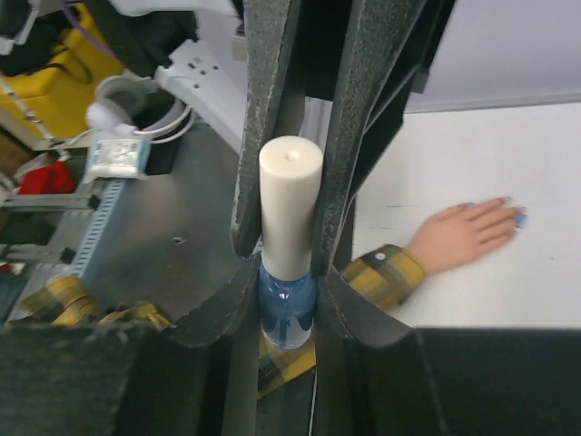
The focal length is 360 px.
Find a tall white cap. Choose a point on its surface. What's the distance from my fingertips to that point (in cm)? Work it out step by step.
Where the fingertips would meet: at (288, 264), depth ≈ 14.9 cm
Tall white cap: at (291, 159), depth ≈ 8.6 cm
Forward = object depth - fingertip depth = 8.6 - 14.9 = -6.3 cm
Right of the fingertips ≈ 0.1 cm
Down from the fingertips ≈ -3.3 cm
Total distance = √(forward² + right² + down²) = √((-6.3)² + 0.1² + (-3.3)²) = 7.1 cm
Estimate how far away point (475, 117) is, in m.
0.633
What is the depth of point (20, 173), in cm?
216.9
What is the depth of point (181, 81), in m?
0.403
